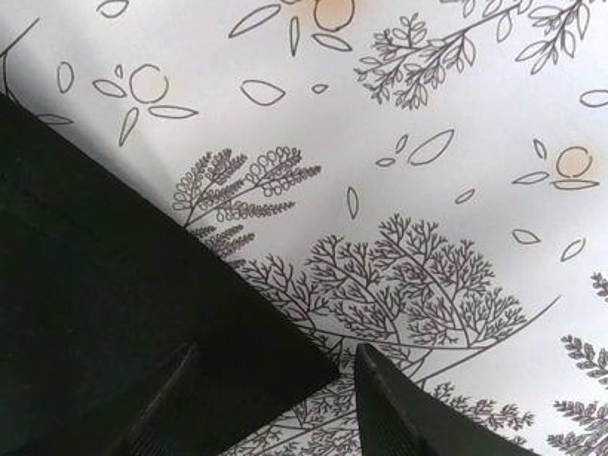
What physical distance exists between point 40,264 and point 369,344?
83mm

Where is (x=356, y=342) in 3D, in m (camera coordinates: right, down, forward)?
(0.014, 0.030, 0.149)

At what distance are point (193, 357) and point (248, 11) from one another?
77mm

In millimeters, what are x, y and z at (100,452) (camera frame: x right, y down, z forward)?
(-28, 31, 77)

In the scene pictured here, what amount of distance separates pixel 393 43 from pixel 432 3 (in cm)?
1.0

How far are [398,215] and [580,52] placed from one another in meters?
0.050

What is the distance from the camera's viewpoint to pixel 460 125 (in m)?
0.130

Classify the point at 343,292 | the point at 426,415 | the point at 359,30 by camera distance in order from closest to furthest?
the point at 426,415 < the point at 359,30 < the point at 343,292

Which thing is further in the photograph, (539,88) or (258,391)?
(258,391)

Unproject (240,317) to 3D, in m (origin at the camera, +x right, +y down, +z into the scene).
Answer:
(-0.016, 0.023, 0.145)

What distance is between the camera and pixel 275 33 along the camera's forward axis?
0.123m

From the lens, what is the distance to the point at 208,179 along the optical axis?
134 mm

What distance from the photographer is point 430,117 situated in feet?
0.424

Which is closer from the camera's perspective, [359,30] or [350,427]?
[359,30]

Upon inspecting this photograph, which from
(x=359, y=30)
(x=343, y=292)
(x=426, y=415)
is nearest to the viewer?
(x=426, y=415)

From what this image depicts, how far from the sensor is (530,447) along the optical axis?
0.532ft

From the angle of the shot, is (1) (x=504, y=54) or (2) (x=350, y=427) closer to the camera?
(1) (x=504, y=54)

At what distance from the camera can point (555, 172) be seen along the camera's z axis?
13.4cm

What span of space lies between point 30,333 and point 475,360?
0.116 meters

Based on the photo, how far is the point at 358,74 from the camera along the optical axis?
12.6cm

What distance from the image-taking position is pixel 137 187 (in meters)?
0.134

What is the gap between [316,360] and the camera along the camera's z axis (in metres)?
0.150

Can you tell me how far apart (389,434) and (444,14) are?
0.273ft
